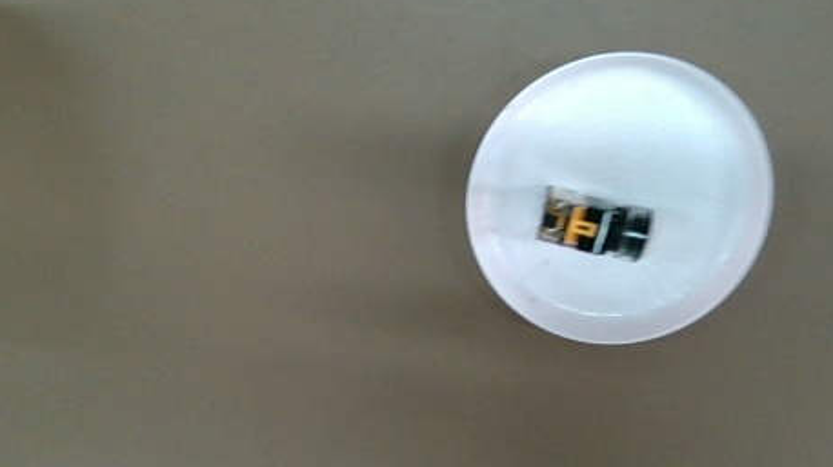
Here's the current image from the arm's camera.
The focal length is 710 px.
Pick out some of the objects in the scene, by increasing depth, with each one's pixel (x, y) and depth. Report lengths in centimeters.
- white plastic object: [664, 135]; 42.7 cm
- black battery: [588, 224]; 42.9 cm

